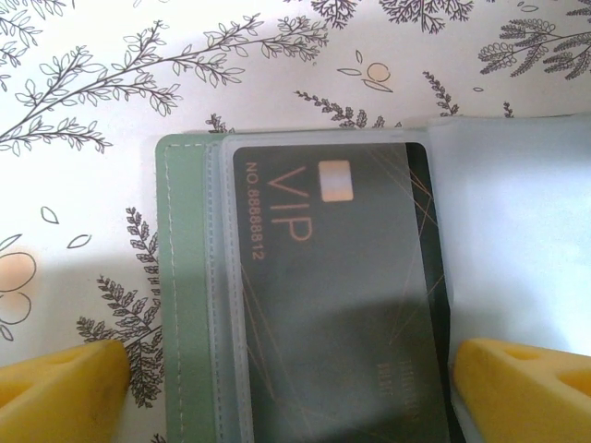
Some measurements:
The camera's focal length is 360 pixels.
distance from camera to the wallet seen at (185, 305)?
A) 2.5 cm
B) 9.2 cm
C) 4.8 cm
B
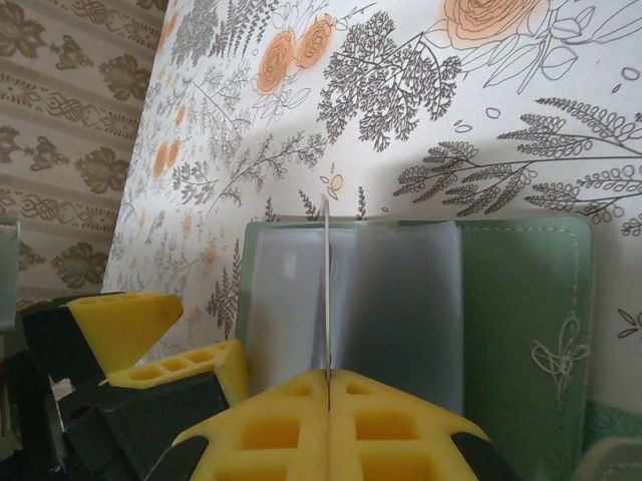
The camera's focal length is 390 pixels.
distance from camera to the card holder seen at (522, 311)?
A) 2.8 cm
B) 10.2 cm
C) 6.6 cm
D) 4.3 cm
B
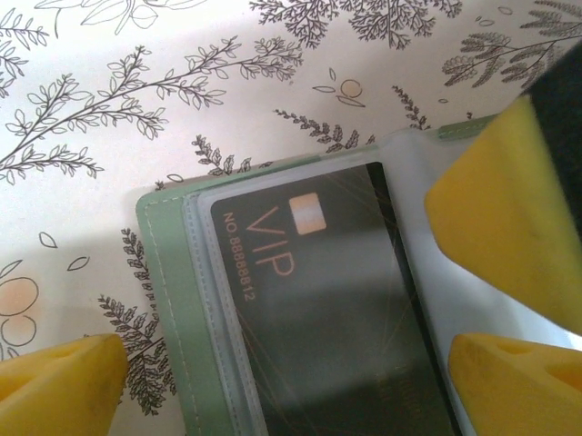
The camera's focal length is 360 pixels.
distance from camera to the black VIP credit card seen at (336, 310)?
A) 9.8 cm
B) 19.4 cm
A
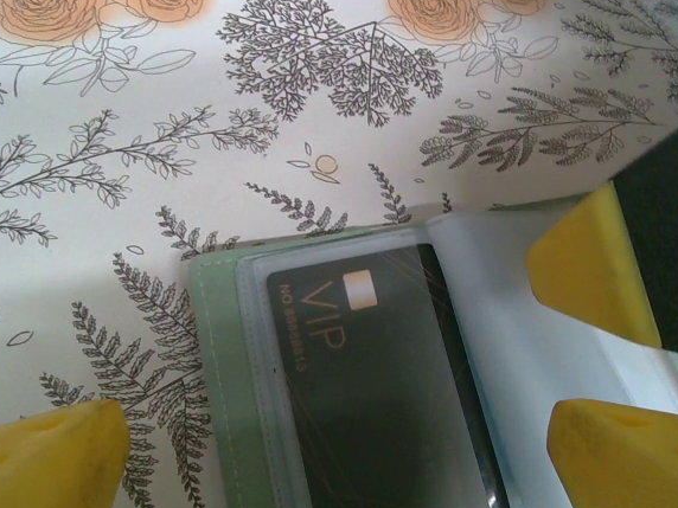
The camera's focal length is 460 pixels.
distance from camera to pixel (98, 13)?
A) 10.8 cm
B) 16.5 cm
B
